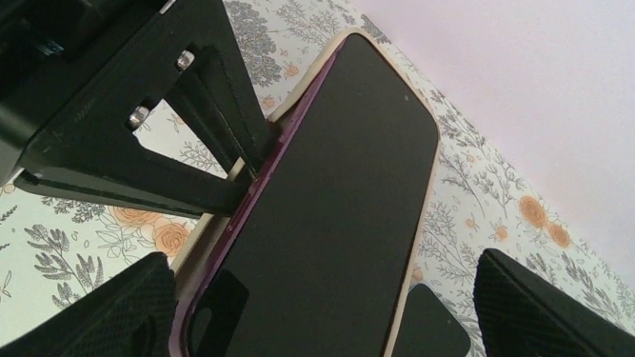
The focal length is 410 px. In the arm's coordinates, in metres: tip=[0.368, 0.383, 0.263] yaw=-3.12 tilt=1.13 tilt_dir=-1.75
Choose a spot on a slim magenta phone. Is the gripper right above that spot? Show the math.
Slim magenta phone: pixel (300, 295)
Going straight down, the gripper lands at: (293, 305)
Error right in the picture ≈ 0.002 m
Error up in the picture ≈ 0.003 m
Picture right, in the arm's axes = (cos(yaw), sin(yaw)) = (cos(-3.12), sin(-3.12)) = (-1.000, -0.022)
Picture up, in the arm's axes = (-sin(yaw), cos(yaw)) = (0.022, -1.000)
Move = error right × picture right + error up × picture up = 0.002 × (-1.000, -0.022) + 0.003 × (0.022, -1.000) = (-0.002, -0.003) m
New position = tip + move = (0.368, 0.383) + (-0.002, -0.003) = (0.366, 0.380) m
Length of the move = √((-0.002)² + (-0.003)²) = 0.004 m
Lined up (within 0.02 m)? 0.004 < 0.02, so yes
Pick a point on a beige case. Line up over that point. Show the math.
Beige case: pixel (188, 262)
Going straight down, the gripper lands at: (293, 305)
Error right in the picture ≈ -0.031 m
Error up in the picture ≈ 0.009 m
Picture right, in the arm's axes = (cos(yaw), sin(yaw)) = (cos(-3.12), sin(-3.12)) = (-1.000, -0.022)
Picture up, in the arm's axes = (-sin(yaw), cos(yaw)) = (0.022, -1.000)
Move = error right × picture right + error up × picture up = -0.031 × (-1.000, -0.022) + 0.009 × (0.022, -1.000) = (0.031, -0.008) m
New position = tip + move = (0.368, 0.383) + (0.031, -0.008) = (0.399, 0.375) m
Length of the move = √(0.031² + (-0.008)²) = 0.032 m
Already lined up (within 0.02 m)? 0.032 ≥ 0.02, so no
